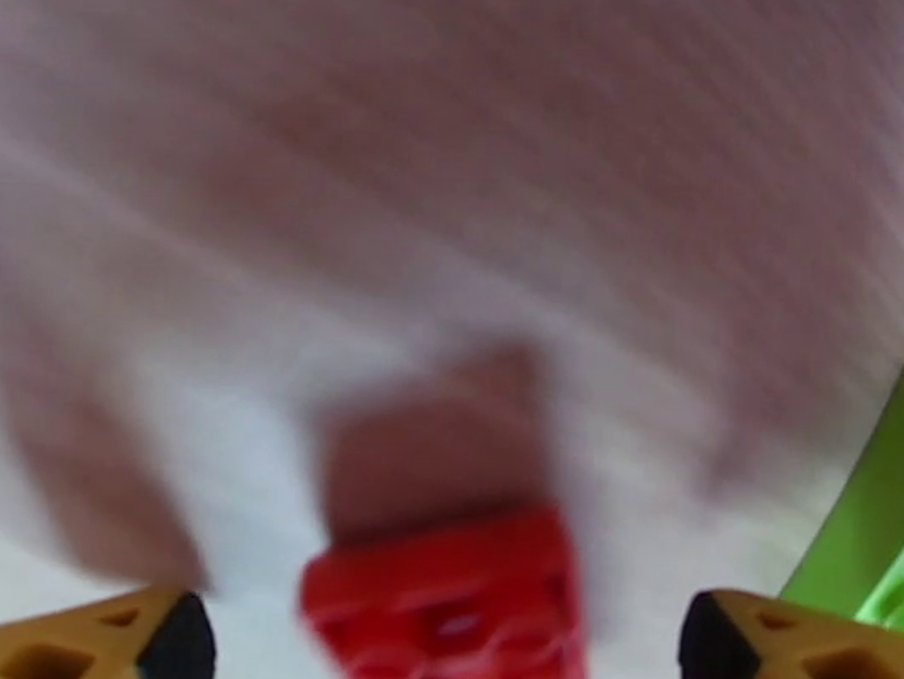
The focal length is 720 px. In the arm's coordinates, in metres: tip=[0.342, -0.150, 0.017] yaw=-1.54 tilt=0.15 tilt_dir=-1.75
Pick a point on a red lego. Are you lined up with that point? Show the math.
Red lego: at (444, 634)
Where the gripper would land: (456, 627)
Gap right in the image ≈ -0.003 m
Gap up in the image ≈ 0.008 m
Image right, in the arm's axes = (cos(yaw), sin(yaw)) = (cos(-1.54), sin(-1.54)) = (0.031, -1.000)
Image up, in the arm's axes = (-sin(yaw), cos(yaw)) = (1.000, 0.031)
Move = gap right × image right + gap up × image up = -0.003 × (0.031, -1.000) + 0.008 × (1.000, 0.031) = (0.008, 0.003) m
New position = tip + move = (0.342, -0.150) + (0.008, 0.003) = (0.350, -0.147) m
Distance to move = √(0.008² + 0.003²) = 0.009 m
Lined up (within 0.02 m)? 0.009 < 0.02, so yes
